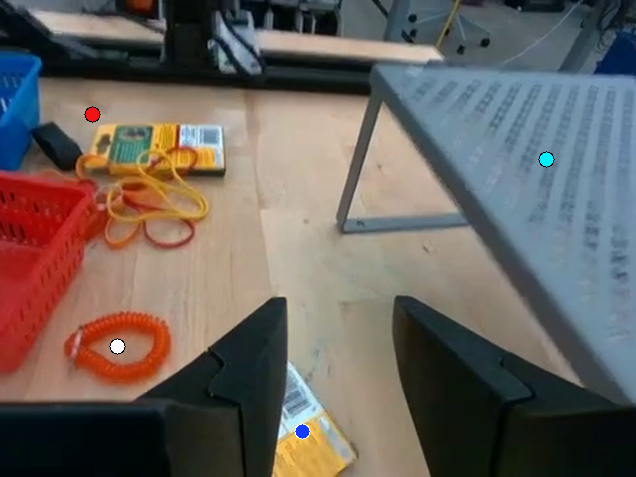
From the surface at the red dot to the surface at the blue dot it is 366mm.
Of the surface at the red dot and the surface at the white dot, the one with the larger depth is the surface at the red dot.
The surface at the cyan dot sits 222mm from the camera.
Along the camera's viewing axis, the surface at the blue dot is 226mm out.
